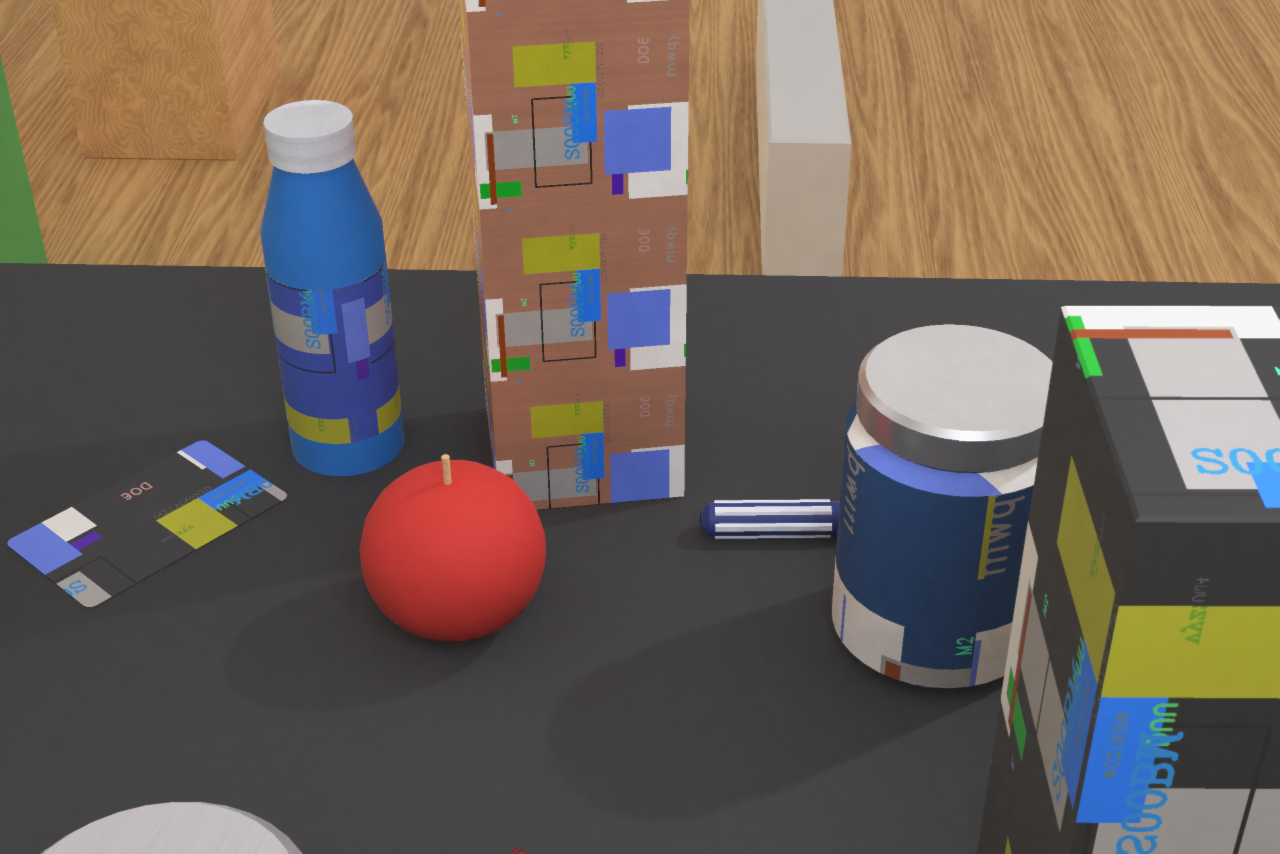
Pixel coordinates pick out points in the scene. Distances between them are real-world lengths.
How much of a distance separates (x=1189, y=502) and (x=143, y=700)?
35.8 cm

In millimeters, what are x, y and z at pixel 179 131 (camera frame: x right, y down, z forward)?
(-719, -461, 2757)

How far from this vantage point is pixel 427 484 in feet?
1.857

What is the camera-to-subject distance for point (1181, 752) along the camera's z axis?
36.3 centimetres

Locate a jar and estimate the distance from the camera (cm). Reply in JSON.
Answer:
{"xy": [937, 502], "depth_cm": 51.9}

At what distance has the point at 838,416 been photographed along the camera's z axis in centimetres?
69.3

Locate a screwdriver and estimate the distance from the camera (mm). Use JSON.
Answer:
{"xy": [770, 519], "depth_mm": 623}

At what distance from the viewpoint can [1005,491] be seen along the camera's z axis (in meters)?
0.517

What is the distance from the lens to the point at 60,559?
62.2cm

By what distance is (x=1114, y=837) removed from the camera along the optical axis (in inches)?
14.88

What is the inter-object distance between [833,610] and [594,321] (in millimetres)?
126

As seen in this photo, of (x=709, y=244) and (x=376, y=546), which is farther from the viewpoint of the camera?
(x=709, y=244)

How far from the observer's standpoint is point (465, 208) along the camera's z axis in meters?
2.653

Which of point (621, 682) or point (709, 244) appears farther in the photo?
point (709, 244)

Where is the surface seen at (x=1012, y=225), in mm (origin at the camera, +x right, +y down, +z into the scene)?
(548, -297, 2600)

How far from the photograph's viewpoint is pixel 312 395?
64.3 cm

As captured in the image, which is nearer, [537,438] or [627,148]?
[627,148]

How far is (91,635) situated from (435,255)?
197.5 centimetres

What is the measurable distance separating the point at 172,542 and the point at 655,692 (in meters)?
0.188
